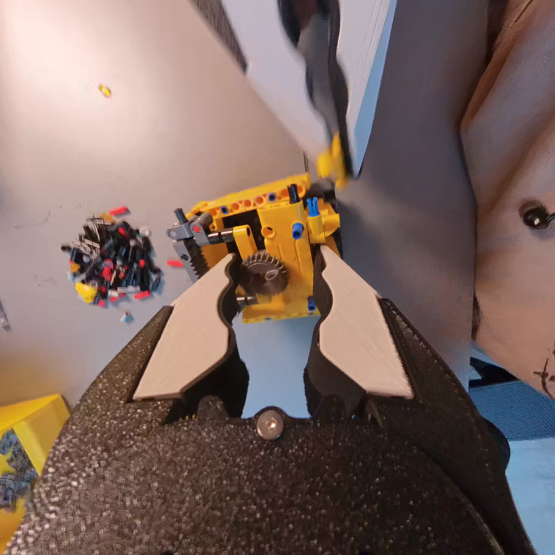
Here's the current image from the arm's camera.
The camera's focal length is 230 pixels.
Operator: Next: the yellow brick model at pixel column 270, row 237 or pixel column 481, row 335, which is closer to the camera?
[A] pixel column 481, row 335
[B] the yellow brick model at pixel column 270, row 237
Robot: [B] the yellow brick model at pixel column 270, row 237
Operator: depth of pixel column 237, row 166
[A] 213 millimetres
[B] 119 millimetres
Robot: [A] 213 millimetres
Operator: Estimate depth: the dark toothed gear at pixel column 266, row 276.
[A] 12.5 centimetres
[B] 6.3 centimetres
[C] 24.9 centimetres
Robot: [A] 12.5 centimetres
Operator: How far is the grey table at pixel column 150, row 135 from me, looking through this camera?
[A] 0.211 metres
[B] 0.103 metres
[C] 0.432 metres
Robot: [A] 0.211 metres
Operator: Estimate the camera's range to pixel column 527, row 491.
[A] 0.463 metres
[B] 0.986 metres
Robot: [B] 0.986 metres
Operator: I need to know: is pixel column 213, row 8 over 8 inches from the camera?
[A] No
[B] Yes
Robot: [A] No
